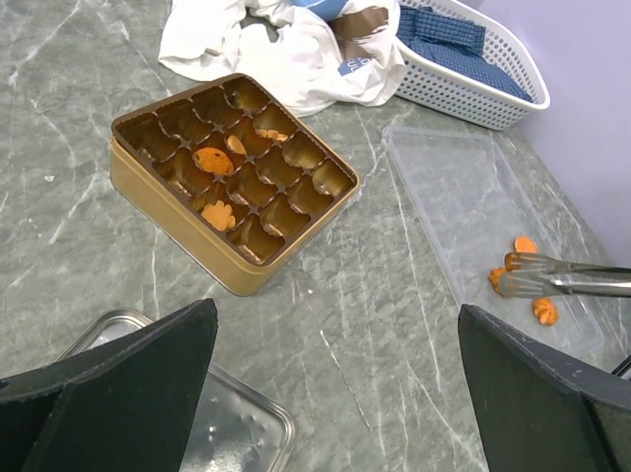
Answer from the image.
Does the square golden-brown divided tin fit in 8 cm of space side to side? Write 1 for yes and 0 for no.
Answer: 0
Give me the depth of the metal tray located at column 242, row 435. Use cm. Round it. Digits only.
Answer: 35
